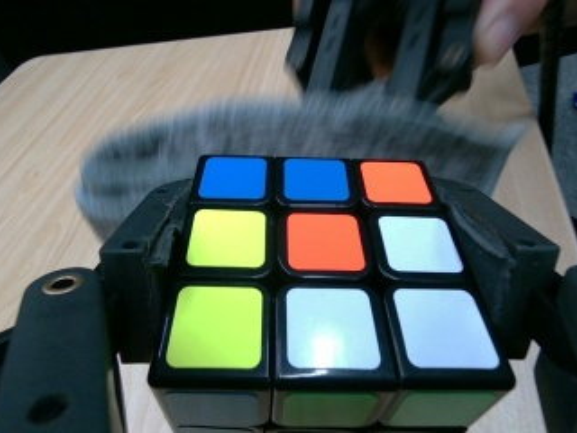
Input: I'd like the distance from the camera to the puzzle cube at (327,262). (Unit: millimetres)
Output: Approx. 80 millimetres
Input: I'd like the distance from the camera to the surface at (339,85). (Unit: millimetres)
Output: Approx. 156 millimetres
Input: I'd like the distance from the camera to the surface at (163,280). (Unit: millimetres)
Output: Approx. 76 millimetres
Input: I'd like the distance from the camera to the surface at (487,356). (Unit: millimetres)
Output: Approx. 67 millimetres
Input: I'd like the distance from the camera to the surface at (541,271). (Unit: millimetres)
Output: Approx. 71 millimetres
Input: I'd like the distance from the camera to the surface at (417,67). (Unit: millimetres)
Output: Approx. 136 millimetres
